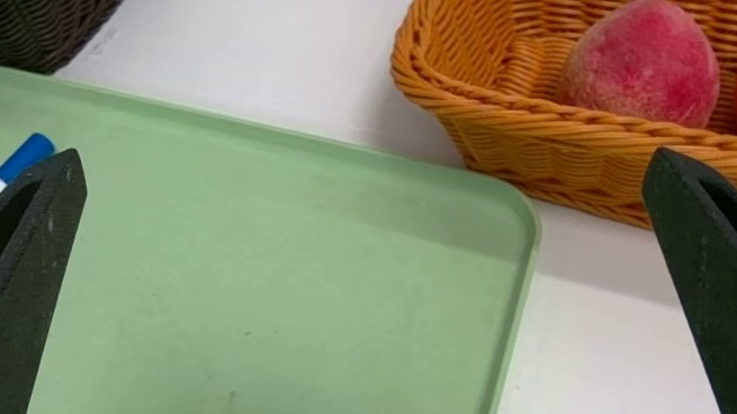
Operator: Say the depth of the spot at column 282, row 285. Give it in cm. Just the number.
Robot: 36.0
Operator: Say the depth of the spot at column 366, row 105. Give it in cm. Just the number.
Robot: 44.7
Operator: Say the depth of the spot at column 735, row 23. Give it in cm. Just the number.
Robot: 43.2
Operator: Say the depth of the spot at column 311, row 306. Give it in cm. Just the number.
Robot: 35.3
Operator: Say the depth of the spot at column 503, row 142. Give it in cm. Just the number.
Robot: 34.8
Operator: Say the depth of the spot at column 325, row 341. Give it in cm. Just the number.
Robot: 34.2
